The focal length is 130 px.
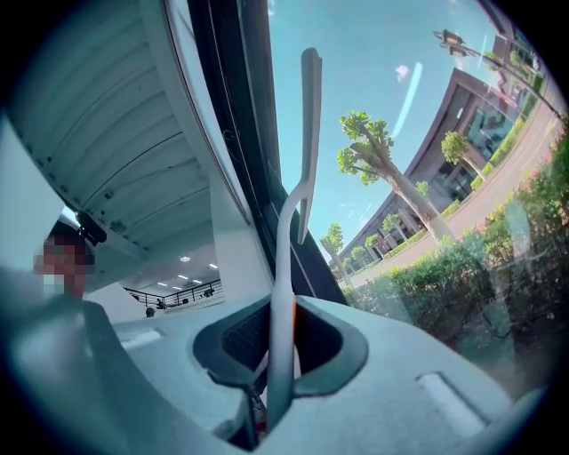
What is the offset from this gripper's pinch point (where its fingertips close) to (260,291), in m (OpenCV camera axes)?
(-0.106, 0.201, 0.412)

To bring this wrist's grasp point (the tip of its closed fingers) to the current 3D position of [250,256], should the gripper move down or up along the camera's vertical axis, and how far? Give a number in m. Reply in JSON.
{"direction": "down", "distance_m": 0.071}

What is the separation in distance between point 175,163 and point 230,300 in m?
1.422

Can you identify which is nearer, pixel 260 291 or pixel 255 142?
pixel 255 142

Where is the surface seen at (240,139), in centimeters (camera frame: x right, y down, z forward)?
(-13.5, -26.0, 33.1)

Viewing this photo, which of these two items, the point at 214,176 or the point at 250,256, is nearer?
the point at 250,256

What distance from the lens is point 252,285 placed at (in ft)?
1.743

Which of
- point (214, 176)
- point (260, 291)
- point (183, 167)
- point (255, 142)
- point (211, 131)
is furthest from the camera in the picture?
point (183, 167)

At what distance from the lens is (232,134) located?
0.305m

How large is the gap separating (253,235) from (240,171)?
31.8 cm

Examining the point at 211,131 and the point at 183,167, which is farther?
the point at 183,167

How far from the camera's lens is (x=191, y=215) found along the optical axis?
1.661 metres

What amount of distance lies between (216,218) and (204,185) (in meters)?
1.013

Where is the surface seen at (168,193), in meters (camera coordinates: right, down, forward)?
(-1.390, -0.423, 1.238)

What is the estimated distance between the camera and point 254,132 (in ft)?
1.190

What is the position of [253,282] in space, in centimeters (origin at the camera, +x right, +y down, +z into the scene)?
(-14.2, 22.4, 53.9)

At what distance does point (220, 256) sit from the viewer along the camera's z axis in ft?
1.973

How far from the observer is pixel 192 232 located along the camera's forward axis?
74.80 inches

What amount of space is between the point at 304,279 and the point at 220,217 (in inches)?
22.18

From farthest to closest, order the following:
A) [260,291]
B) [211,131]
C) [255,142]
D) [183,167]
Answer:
[183,167], [260,291], [255,142], [211,131]

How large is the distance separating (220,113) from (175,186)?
1474mm

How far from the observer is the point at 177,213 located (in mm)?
1510

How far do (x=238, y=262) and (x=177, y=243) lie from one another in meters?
2.010

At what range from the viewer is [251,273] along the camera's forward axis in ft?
1.830

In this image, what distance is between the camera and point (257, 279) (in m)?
0.543

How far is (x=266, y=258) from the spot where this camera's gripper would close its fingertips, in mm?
490
